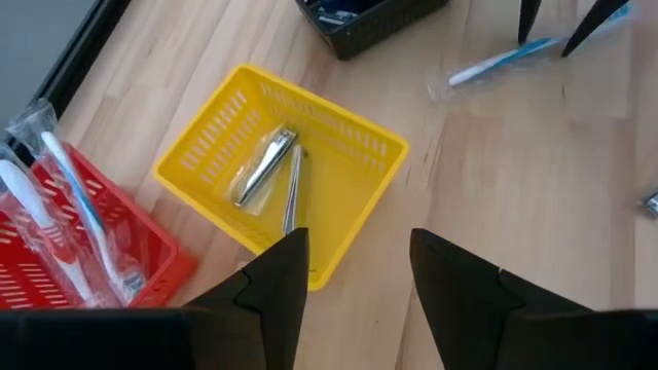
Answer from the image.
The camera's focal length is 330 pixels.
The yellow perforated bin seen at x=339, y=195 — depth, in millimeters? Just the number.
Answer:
269
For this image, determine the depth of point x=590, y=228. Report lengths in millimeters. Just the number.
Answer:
234
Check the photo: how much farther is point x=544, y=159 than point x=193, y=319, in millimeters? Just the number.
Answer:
218
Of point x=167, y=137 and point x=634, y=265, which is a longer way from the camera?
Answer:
point x=167, y=137
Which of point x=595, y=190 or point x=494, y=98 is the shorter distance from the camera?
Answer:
point x=595, y=190
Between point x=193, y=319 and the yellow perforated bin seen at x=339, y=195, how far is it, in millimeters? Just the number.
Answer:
233
